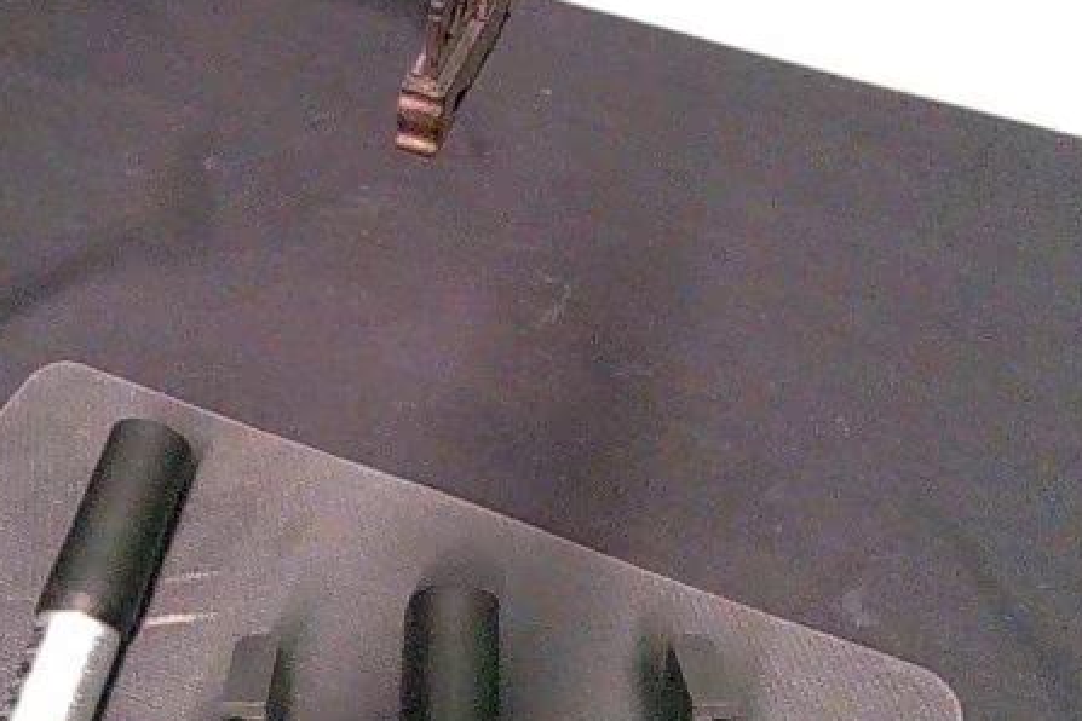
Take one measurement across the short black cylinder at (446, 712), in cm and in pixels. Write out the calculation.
Actual size ≈ 1.8 cm
Opposite edges: (403, 712), (497, 712)
Apparent size = 497 − 403 = 94 px
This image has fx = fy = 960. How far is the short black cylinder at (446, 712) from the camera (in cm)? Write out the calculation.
Depth = focal length × actual size ÷ apparent size = 960 × 1.8 ÷ 94 = 18.4 cm
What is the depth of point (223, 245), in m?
0.271
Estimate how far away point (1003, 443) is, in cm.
24.3
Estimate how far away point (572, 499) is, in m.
0.227
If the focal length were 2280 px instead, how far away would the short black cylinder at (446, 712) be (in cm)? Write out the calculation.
Depth = focal length × actual size ÷ apparent size = 2280 × 1.8 ÷ 94 = 43.7 cm
